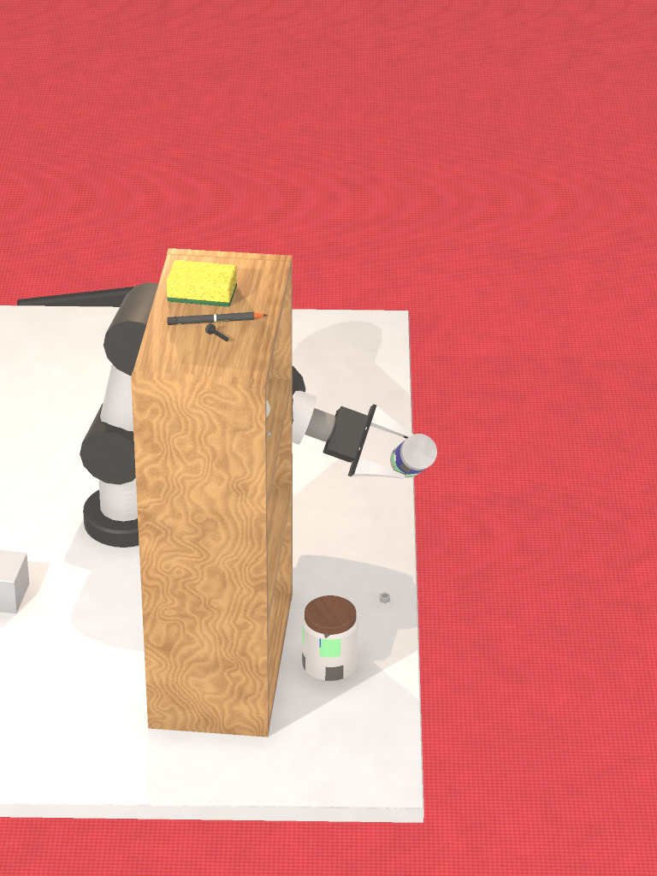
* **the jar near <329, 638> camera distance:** 360 cm
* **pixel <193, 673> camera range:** 350 cm
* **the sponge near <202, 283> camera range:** 333 cm
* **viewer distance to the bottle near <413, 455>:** 370 cm
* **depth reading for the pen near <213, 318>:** 330 cm
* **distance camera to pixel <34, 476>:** 407 cm
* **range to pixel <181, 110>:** 708 cm
